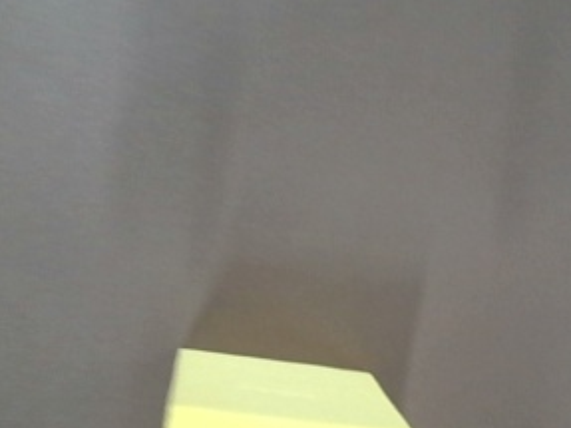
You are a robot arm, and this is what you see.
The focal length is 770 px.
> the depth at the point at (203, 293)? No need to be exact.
25 centimeters.
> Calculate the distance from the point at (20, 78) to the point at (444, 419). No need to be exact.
17 centimeters.
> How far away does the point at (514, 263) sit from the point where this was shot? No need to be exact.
25 centimeters.
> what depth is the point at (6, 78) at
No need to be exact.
24 centimeters.
